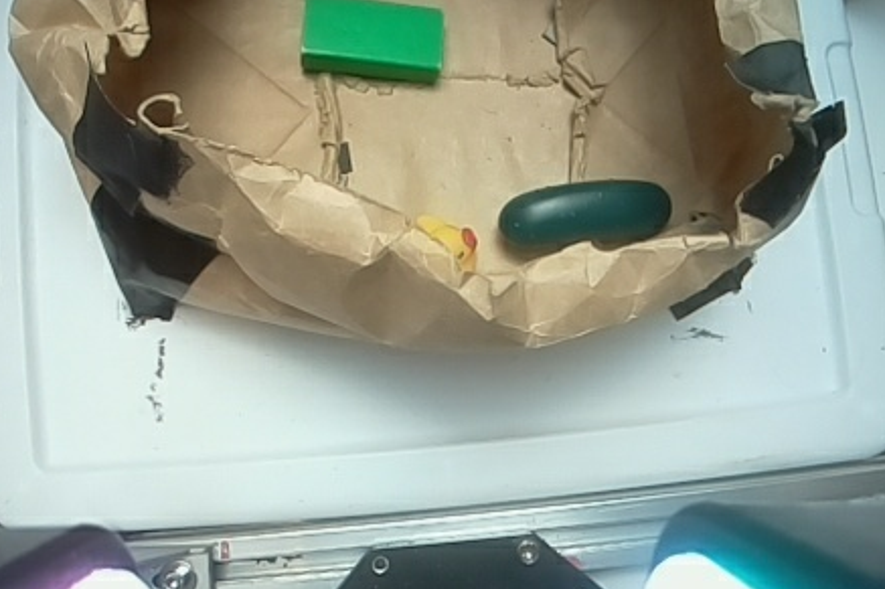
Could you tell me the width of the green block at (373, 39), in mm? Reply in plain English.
A gripper closing on the green block at (373, 39) needs an opening of about 37 millimetres.

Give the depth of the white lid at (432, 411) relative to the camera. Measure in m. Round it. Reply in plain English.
From the viewpoint of this photo, the white lid at (432, 411) is 0.30 metres away.

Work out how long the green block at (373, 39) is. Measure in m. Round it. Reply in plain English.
The length of the green block at (373, 39) is about 0.06 metres.

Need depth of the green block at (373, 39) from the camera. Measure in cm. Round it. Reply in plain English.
The range from the camera to the green block at (373, 39) is 30 centimetres.

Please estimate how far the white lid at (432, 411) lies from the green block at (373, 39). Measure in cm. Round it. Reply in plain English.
The straight-line distance between the white lid at (432, 411) and the green block at (373, 39) is 17 centimetres.

